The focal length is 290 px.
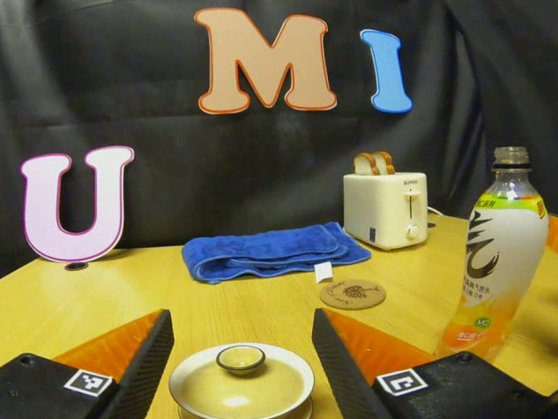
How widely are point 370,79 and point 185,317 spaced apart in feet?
2.477

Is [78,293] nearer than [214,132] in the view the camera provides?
Yes

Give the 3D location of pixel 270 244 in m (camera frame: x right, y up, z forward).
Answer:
(-0.016, -0.075, 0.525)

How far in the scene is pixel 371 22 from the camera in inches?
25.21

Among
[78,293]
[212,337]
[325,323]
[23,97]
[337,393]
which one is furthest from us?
[23,97]

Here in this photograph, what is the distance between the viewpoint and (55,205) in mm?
500

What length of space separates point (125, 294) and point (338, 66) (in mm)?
747

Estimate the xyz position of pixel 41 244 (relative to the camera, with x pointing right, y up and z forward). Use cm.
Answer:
(-52.6, -10.3, 46.6)

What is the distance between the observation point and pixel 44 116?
0.468m

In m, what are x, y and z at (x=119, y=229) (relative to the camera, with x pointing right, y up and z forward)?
(-0.344, -0.055, 0.543)

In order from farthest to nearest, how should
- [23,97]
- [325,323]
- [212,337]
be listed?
1. [23,97]
2. [212,337]
3. [325,323]

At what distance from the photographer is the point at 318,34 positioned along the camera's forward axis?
60.5 cm

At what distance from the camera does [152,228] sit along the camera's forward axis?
61.5 centimetres

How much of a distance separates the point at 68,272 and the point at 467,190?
1.046m

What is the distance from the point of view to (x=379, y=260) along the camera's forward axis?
0.480m

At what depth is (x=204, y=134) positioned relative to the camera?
0.592 metres

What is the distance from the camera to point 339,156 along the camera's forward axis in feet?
2.261

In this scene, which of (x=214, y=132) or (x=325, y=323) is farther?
(x=214, y=132)

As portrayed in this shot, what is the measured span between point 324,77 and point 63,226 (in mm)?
775

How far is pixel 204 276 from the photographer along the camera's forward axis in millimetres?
425

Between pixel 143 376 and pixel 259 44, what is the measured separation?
2.324 ft

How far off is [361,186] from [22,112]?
838mm

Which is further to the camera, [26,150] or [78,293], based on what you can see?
[26,150]
